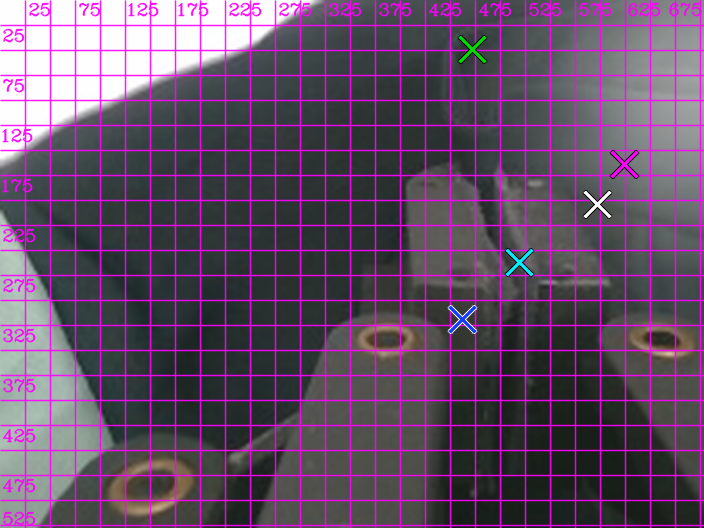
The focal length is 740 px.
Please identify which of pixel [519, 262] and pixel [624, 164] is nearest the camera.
Pixel [519, 262].

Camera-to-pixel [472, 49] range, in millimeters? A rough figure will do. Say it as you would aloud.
One hundred thirty-five millimetres.

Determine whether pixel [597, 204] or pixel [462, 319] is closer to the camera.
Pixel [462, 319].

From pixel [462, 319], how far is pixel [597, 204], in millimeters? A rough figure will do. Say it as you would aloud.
Seventy-eight millimetres.

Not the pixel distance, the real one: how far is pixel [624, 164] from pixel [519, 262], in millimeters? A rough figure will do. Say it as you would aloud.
Seventy-two millimetres.

